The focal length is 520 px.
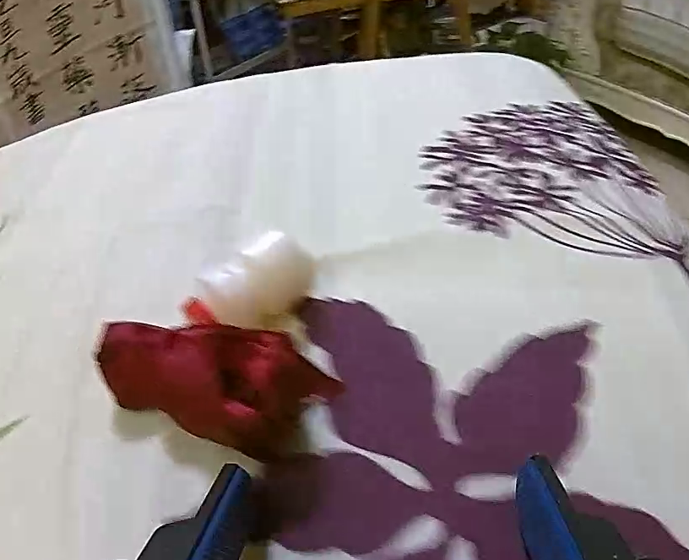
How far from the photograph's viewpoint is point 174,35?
880 mm

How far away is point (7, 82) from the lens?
2.256 ft

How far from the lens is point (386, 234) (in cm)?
18.7

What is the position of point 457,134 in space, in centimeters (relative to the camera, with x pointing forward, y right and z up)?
(23.4, 5.2, 6.9)

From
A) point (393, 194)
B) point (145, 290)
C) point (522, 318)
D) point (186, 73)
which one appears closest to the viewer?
point (522, 318)

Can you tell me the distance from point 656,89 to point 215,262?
141.8 centimetres

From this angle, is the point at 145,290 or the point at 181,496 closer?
the point at 181,496

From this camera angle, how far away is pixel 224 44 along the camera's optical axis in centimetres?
120.4

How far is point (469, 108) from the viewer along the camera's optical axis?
0.252m

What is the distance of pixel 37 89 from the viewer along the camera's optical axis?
29.11 inches

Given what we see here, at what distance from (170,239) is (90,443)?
92 mm

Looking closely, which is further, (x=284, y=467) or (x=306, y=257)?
(x=306, y=257)

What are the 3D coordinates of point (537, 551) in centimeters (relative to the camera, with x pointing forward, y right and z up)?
(9.1, 4.0, -5.6)

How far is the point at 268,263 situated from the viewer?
6.09 inches

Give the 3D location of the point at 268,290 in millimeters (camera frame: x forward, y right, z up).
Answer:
(154, -23, -3)

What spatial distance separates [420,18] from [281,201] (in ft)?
3.534

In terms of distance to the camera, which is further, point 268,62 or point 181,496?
point 268,62

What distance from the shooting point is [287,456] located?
0.130m

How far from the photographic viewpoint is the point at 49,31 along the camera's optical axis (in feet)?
2.308

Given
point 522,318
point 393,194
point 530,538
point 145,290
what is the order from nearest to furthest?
point 530,538 → point 522,318 → point 145,290 → point 393,194

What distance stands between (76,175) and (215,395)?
0.690 ft

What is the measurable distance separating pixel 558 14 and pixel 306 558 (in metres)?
1.539

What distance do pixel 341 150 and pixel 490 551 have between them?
0.595 ft
